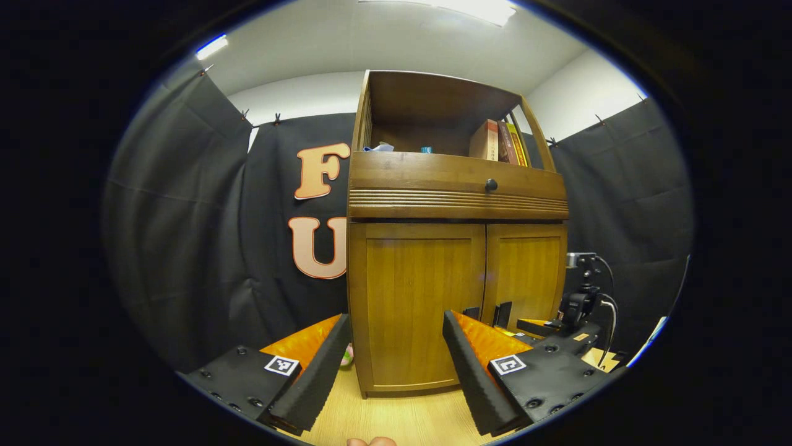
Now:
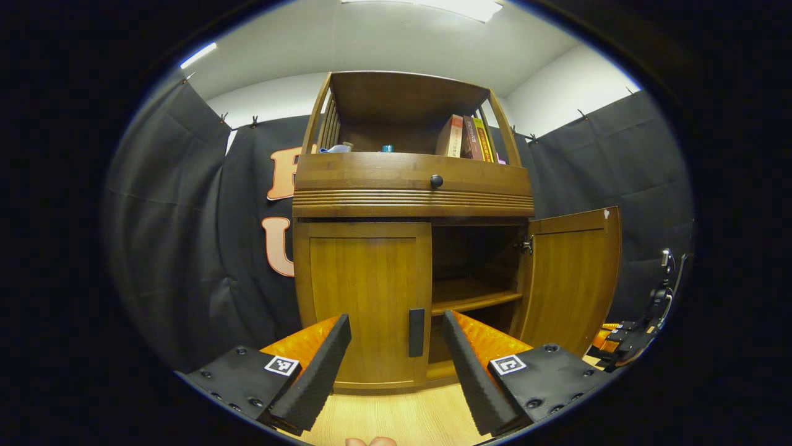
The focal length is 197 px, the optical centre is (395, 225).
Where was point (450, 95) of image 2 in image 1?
[482, 99]
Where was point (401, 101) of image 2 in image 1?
[436, 104]
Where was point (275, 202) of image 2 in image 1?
[303, 201]
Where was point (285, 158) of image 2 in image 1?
[313, 156]
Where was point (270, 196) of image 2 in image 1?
[297, 195]
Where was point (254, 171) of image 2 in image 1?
[279, 170]
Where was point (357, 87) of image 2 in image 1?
[393, 87]
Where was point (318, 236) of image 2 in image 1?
[375, 237]
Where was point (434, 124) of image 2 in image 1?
[463, 128]
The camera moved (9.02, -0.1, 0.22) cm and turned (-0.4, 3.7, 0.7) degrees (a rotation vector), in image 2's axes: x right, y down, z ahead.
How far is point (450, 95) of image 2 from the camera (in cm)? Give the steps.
In image 1: (482, 99)
Lens distortion: too large to triangulate
Depth by eye ≈ 59.2 cm
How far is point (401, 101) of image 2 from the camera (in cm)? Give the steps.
In image 1: (436, 104)
Lens distortion: too large to triangulate
Depth by eye ≈ 65.5 cm
